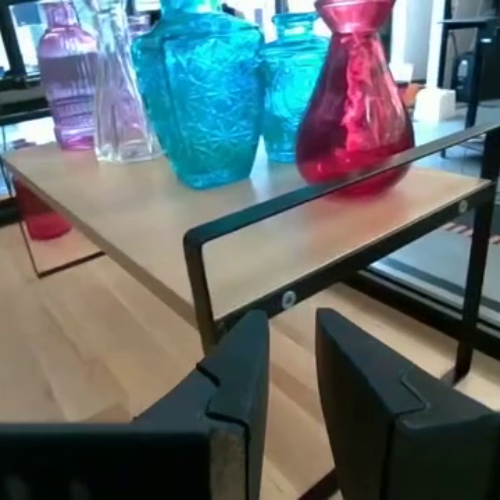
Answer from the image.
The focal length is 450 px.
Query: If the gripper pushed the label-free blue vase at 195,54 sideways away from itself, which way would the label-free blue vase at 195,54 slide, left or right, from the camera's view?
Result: Left
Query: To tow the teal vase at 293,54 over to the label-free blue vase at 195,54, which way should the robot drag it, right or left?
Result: Left
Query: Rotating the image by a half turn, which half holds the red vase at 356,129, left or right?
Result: Left
